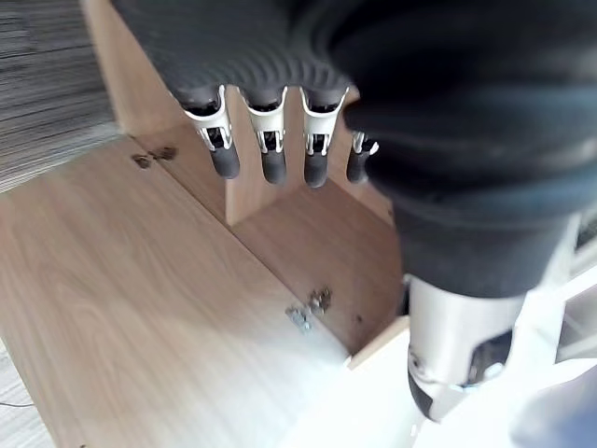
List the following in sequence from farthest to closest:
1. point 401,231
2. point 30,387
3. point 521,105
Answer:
point 30,387 → point 401,231 → point 521,105

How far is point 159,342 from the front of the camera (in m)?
0.511

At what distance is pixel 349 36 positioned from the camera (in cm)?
6.1

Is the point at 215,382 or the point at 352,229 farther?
the point at 352,229

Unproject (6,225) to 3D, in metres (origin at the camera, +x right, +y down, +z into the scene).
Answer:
(-0.645, -0.012, 0.596)

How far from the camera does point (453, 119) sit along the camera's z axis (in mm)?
66

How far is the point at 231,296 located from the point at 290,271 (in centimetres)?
13.3

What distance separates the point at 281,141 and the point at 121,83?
2.562 ft

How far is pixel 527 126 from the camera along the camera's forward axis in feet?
0.211

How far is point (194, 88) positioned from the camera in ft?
0.247

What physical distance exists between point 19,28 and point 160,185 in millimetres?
373

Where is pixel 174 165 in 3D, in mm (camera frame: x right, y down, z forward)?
(-345, -171, 735)

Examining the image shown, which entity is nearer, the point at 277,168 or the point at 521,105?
the point at 521,105

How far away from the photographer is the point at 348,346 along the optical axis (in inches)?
21.51

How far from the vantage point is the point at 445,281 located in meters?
0.132

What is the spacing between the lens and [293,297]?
58.4cm

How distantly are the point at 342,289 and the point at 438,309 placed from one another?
44.9 cm

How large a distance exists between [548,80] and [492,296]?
96 millimetres

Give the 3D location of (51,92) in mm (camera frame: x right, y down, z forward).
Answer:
(-565, -306, 617)

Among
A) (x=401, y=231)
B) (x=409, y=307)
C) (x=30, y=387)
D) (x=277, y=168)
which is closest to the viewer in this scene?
(x=401, y=231)

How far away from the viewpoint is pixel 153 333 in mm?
517

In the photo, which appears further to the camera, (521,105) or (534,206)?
(534,206)

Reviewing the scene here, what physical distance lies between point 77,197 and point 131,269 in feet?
0.799
